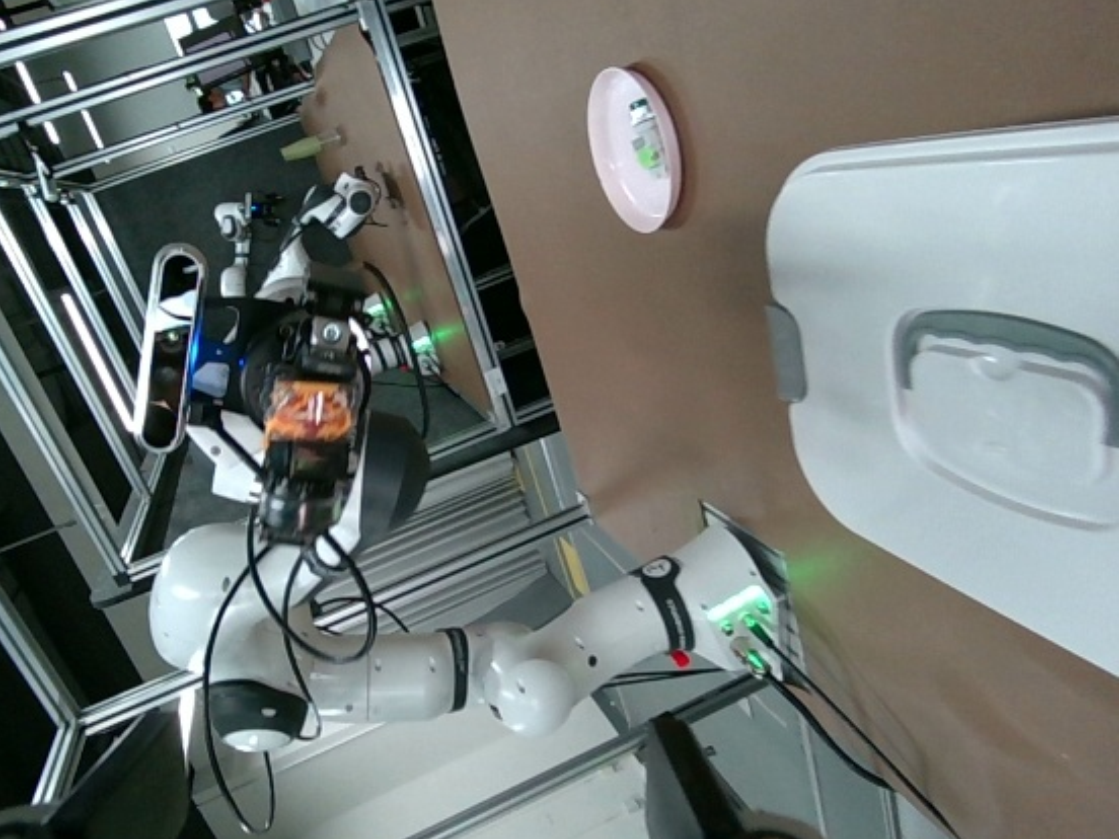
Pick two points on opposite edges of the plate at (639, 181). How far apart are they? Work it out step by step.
Real size ≈ 18.0 cm
Edges: (620, 70), (649, 231)
Apparent size = √((649 - 620)² + (231 - 70)²) = 164 px
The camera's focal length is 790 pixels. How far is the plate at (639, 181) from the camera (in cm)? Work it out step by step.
Distance = focal length × real size / apparent size = 790 × 18.0 / 164 = 86.7 cm
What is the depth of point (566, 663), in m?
0.90
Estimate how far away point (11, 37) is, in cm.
124.7
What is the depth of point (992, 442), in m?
0.36
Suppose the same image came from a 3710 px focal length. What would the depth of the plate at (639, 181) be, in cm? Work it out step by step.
Distance = focal length × real size / apparent size = 3710 × 18.0 / 164 = 407.2 cm
